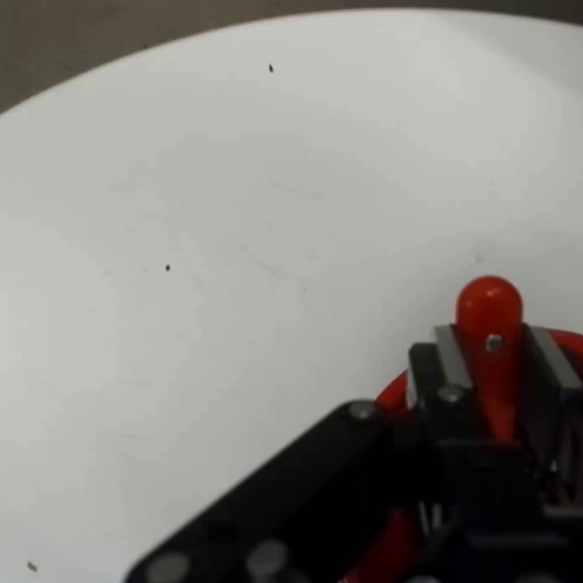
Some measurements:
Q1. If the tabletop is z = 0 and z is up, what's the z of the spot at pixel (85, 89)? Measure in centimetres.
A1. 0.0 centimetres

